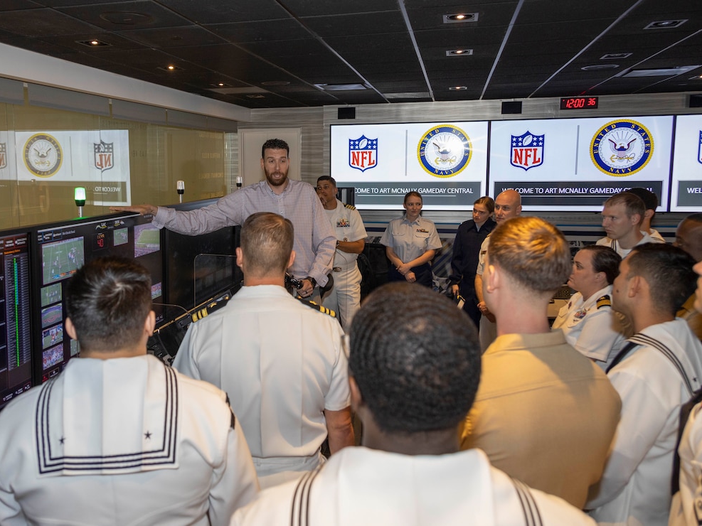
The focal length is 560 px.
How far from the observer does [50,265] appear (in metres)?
2.07

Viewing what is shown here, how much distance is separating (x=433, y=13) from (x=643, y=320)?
92.5 inches

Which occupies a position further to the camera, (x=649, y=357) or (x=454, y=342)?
(x=649, y=357)

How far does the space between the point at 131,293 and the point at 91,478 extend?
1.27 feet

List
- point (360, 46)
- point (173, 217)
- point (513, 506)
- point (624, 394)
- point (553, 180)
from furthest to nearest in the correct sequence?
point (553, 180), point (360, 46), point (173, 217), point (624, 394), point (513, 506)

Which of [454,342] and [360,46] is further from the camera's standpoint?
[360,46]

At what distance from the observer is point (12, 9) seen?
10.7 feet

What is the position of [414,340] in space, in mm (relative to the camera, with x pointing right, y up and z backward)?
(85, -104, -751)

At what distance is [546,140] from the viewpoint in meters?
7.55

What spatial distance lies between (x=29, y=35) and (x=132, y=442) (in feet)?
12.9

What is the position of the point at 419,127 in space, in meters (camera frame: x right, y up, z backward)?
(0.97, 1.93, -7.92)

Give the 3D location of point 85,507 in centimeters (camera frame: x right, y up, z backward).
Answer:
(-54, -49, -112)

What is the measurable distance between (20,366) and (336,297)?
3550mm

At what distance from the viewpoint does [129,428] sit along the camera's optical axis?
1.11 meters

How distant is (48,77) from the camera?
15.5 feet

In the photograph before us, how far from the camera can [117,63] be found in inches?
196

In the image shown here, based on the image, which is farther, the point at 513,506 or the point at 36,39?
the point at 36,39

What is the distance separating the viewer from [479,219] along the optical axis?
16.3 feet

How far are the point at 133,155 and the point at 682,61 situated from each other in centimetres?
584

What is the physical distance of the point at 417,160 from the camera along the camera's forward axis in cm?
797

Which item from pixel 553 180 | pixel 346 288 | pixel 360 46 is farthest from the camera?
pixel 553 180

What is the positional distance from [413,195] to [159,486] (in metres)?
5.13

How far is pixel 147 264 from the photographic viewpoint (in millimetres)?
2736
